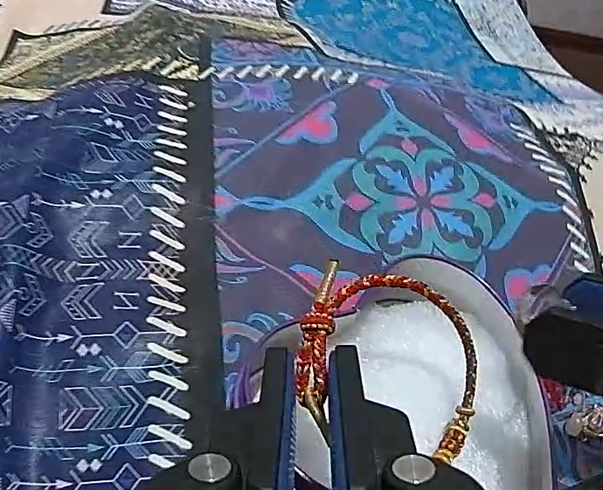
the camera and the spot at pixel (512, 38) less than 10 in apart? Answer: No
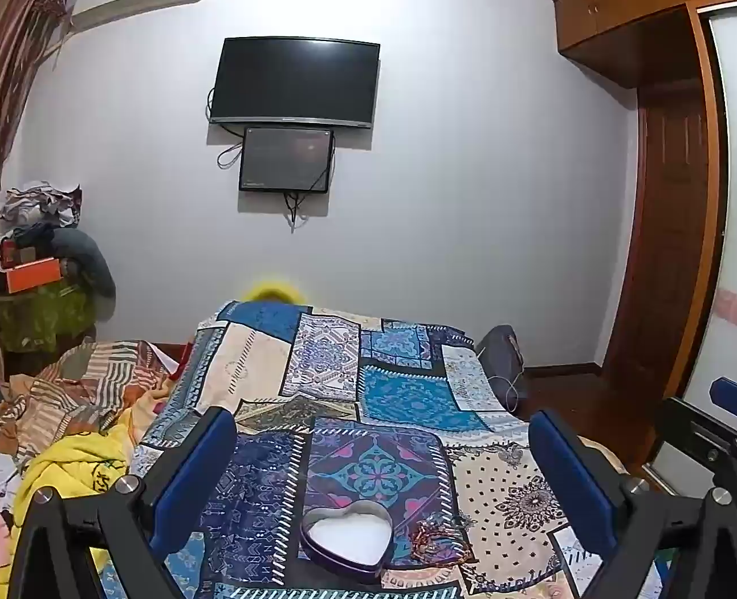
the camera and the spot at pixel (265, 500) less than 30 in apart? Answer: Yes
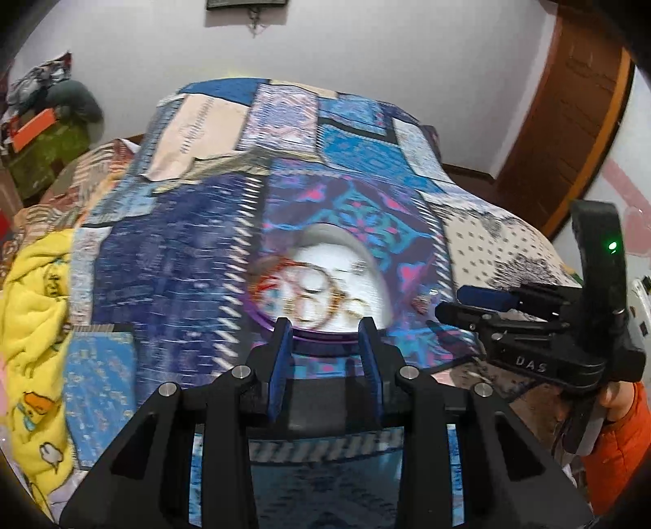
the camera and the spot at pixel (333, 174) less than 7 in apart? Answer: No
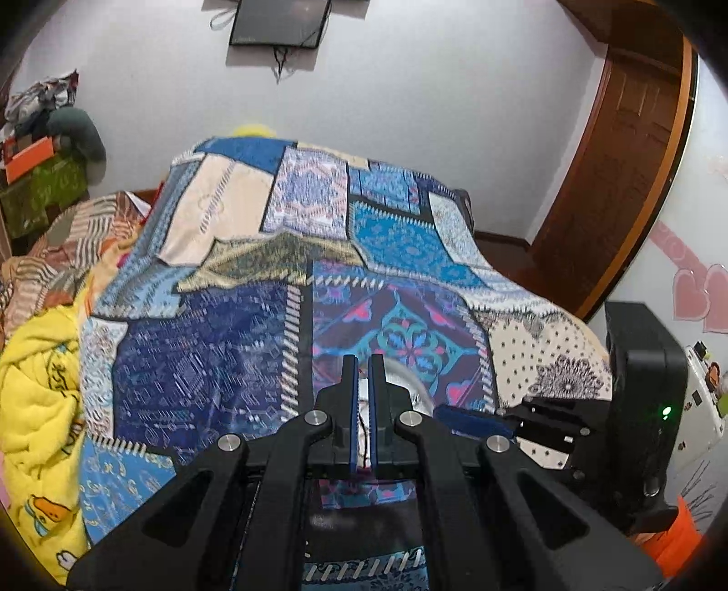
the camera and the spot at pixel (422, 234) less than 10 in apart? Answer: No
